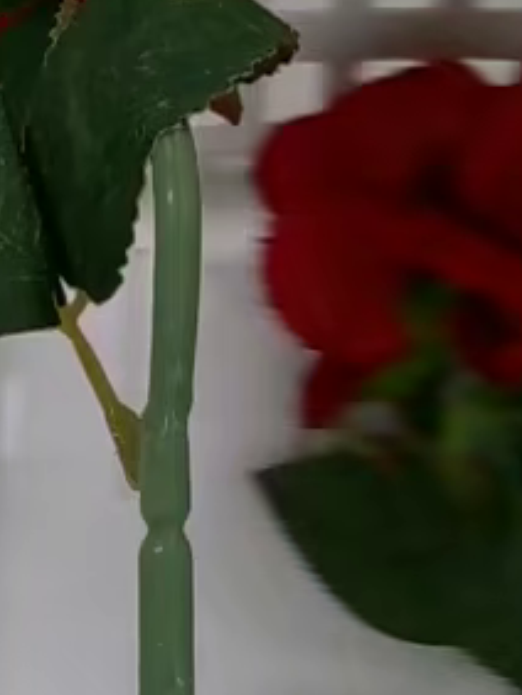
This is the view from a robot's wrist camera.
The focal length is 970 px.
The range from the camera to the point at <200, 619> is 246 mm.
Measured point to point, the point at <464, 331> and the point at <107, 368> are 103 mm apart.
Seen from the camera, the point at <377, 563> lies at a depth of 236 mm.
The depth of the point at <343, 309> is 221 mm.
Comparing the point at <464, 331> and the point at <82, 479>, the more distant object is the point at <82, 479>.
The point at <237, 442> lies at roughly 266 mm from the camera.
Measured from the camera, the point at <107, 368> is 274 mm away.
